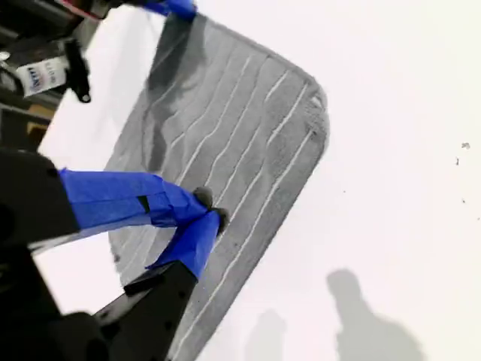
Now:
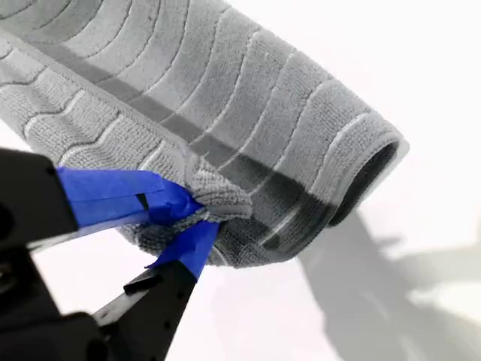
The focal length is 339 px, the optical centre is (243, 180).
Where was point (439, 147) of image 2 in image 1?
[274, 306]
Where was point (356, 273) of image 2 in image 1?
out of view
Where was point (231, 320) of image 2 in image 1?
out of view
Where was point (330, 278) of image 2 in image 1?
out of view
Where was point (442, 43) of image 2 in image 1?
[286, 242]
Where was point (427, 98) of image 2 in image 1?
[274, 272]
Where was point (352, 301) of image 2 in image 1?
out of view
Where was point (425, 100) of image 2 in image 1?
[273, 273]
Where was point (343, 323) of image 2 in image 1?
out of view
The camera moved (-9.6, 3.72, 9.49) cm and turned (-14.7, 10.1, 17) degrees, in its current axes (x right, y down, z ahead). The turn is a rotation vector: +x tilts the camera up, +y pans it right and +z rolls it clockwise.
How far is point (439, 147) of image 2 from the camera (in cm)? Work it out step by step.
Same point in image 1: (274, 306)
Lens distortion: small
Corrected for the turn = (274, 306) rotated by (14.7, -10.1, -17) degrees = (235, 209)
Shift in x = 235 − 439 = -204 px
Pixels from centre = 235 − 243 = -8 px
Depth = (focal length × move right − pixels from centre × move ahead) / shift = (339 × (-9.6) − (-8) × 9.49) / (-204) = (-3254.4 − (-75.92)) / (-204) = -3178.48 / (-204) = 15.6 cm
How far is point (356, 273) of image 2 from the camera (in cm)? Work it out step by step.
Same point in image 1: out of view, so can't triangulate
Depth by eye ≈ 17.9 cm
